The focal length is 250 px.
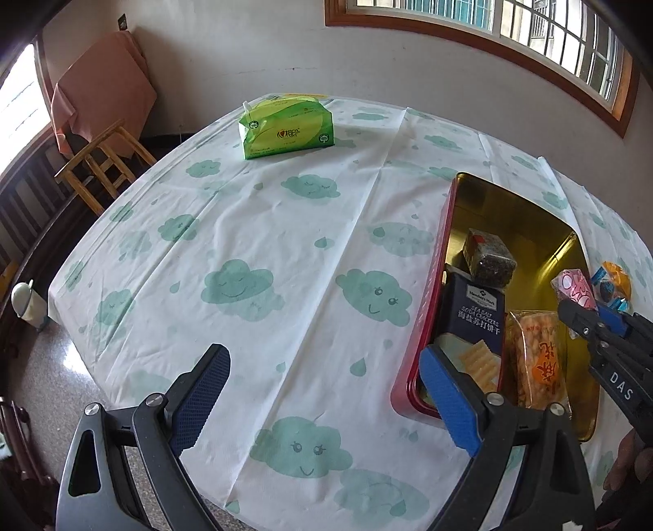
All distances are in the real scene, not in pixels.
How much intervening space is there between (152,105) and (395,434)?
235.1 centimetres

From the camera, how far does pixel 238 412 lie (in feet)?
0.500

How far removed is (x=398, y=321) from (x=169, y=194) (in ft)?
1.112

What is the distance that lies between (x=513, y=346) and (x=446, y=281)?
79mm

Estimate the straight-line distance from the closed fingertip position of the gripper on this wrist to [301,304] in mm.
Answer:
74

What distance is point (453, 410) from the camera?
0.073 metres

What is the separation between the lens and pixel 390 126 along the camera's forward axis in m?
0.383

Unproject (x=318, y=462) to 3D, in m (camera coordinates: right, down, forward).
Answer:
(-0.004, 0.122, 0.134)

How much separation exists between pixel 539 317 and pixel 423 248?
0.420 ft

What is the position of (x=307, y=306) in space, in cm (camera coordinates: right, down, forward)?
(-1.3, 2.3, 19.9)

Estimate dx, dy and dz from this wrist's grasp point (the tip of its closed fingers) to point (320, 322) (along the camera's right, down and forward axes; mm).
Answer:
(-3, -1, 60)

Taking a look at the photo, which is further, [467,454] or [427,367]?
[467,454]

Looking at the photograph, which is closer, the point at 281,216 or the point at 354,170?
the point at 281,216

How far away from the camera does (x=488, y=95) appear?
2.278 feet

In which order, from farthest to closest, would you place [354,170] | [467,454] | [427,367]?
[354,170]
[467,454]
[427,367]

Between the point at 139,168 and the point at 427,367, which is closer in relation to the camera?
the point at 427,367

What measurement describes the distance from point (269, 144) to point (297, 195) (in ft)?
0.363

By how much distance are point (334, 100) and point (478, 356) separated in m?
0.584

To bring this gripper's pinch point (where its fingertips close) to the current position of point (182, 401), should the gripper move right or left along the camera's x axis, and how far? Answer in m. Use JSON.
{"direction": "left", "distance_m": 0.047}

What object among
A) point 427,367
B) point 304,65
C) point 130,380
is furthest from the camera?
point 304,65

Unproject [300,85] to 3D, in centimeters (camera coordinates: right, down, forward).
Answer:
(-13.0, -100.9, 103.3)

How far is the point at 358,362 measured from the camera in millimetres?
173

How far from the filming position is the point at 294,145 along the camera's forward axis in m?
0.320

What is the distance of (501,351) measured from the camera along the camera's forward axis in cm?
14.1

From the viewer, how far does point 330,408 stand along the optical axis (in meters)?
0.155

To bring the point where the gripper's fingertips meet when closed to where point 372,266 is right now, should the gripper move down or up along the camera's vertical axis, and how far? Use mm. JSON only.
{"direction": "up", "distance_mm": 45}

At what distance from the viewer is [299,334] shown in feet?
0.610
